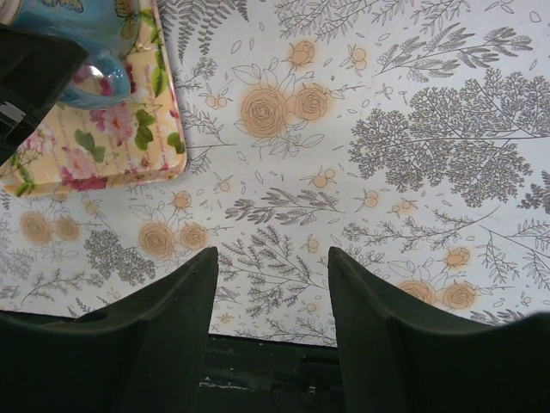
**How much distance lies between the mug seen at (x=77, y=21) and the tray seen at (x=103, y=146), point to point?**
around 13 centimeters

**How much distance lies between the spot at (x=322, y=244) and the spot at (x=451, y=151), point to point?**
around 14 centimeters

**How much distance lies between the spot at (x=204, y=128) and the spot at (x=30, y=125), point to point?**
around 15 centimeters

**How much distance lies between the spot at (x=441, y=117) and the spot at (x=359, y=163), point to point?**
around 7 centimeters

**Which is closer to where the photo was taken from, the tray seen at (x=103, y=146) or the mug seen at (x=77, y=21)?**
the mug

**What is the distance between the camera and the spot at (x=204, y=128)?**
around 30 centimeters

